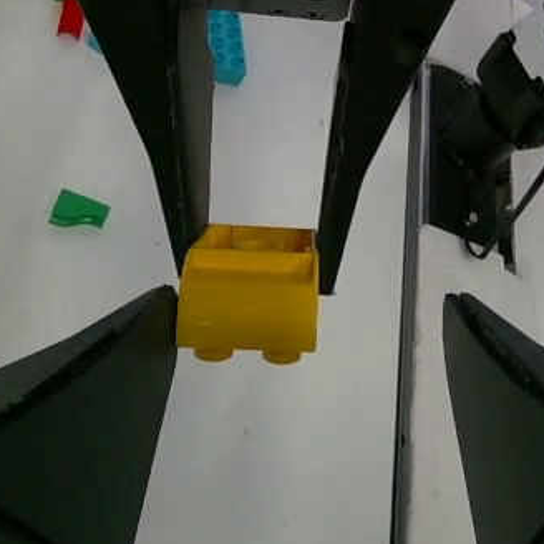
the blue brick at pixel (228, 60) sideways correction: Left: 0.084 m.
lateral correction for the yellow-orange lego at pixel (249, 279): Left.
tool tip to the blue brick at pixel (228, 60) along axis: 0.349 m.
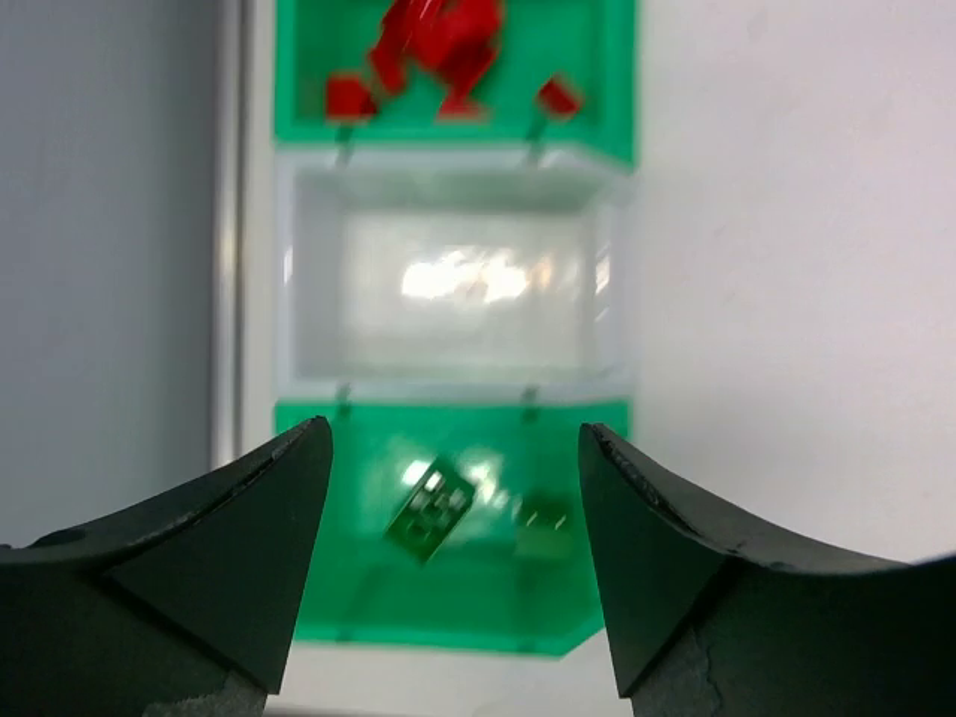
the translucent white bin at pixel (436, 268) sideways correction: Left: 0.020 m.
tool tip to the translucent white bin at pixel (436, 268) along axis: 0.184 m.
